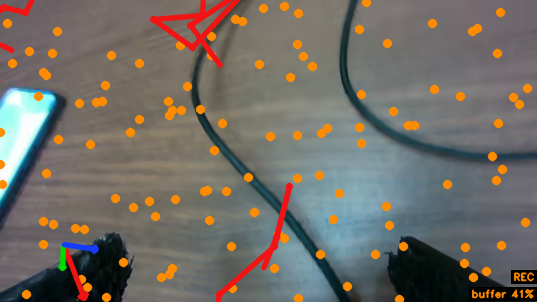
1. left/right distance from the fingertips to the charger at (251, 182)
Left: 0.9 centimeters.
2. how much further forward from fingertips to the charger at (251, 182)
~6.7 centimeters.
